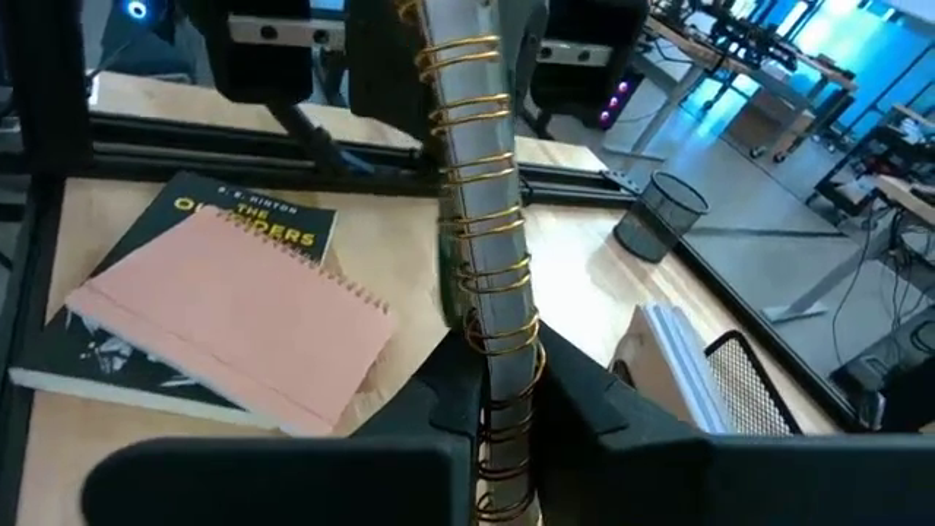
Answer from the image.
Before I go further, how long is the pink notebook seen at [271, 329], in centimeters? Just the number.
Answer: 18
Between the dark book seen at [79, 363] and the gold spiral binding seen at [512, 472], what's closest to the camera?
Answer: gold spiral binding
What's the camera depth reading for the pink notebook seen at [271, 329], in centimeters? Just the number.
Answer: 33
